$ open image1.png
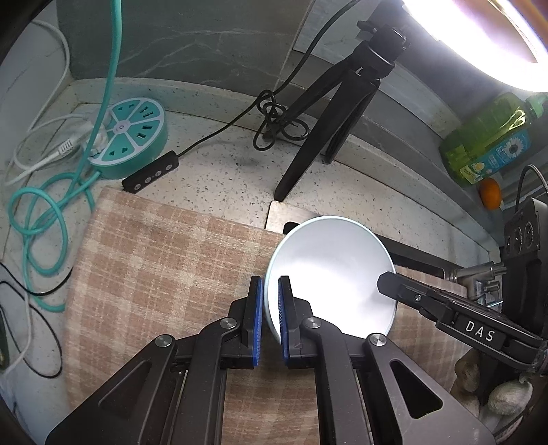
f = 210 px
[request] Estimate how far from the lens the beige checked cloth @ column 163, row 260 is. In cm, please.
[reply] 16.1
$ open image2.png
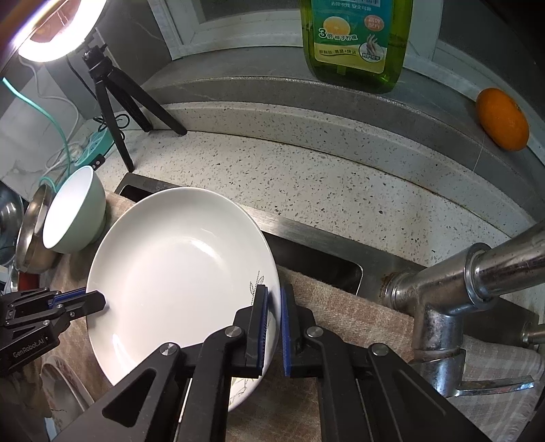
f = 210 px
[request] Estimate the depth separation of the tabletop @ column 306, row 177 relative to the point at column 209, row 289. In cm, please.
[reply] 7.0
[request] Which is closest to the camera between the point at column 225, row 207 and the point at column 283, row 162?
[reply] point at column 225, row 207
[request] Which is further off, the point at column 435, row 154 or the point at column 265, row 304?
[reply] point at column 435, row 154
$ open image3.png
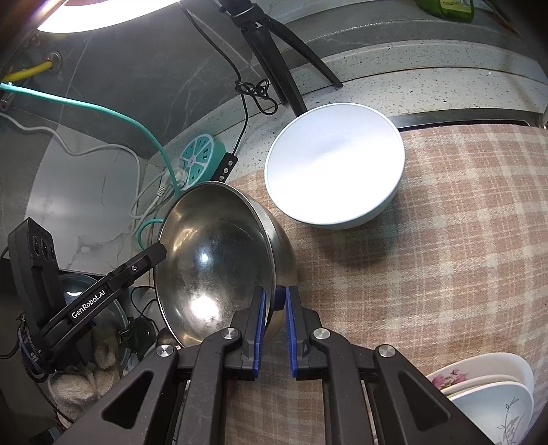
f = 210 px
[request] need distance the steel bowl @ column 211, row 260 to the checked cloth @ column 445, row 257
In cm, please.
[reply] 20.2
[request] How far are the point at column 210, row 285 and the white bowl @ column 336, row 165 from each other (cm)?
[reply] 14.6
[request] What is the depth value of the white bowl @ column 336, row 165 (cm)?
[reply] 13.8
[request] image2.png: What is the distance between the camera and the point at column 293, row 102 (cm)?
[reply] 18.8
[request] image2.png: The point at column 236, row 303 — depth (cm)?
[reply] 14.0
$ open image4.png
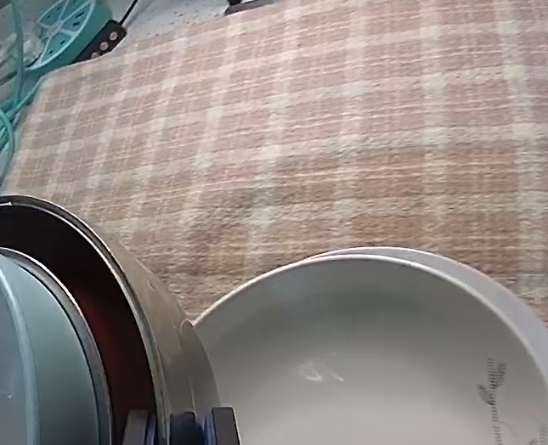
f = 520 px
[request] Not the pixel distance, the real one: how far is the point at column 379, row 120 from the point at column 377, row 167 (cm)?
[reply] 3.0
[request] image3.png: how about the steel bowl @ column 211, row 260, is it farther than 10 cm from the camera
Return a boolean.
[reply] True
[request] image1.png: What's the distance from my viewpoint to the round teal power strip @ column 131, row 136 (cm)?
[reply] 18.7
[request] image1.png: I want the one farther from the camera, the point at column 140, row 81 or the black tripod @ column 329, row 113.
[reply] point at column 140, row 81
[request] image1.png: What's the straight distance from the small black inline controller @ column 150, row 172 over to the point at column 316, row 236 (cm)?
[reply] 18.0
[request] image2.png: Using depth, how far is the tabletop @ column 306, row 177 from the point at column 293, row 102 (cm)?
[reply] 8.4
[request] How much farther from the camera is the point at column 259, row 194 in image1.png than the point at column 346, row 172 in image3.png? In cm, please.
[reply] 10.7
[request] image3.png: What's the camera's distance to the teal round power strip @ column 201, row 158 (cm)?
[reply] 33.0
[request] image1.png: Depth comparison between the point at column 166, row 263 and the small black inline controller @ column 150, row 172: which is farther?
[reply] small black inline controller @ column 150, row 172
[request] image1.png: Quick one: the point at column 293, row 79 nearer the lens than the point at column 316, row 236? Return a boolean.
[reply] False
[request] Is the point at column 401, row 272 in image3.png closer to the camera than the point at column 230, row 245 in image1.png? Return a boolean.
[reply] True
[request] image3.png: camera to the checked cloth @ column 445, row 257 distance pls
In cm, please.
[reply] 13.1
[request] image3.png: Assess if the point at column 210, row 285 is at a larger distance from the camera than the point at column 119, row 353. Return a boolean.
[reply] False
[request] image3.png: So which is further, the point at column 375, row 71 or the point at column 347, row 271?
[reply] point at column 375, row 71
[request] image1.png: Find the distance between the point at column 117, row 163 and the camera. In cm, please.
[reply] 17.5
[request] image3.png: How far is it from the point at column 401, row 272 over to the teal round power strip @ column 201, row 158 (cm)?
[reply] 33.6
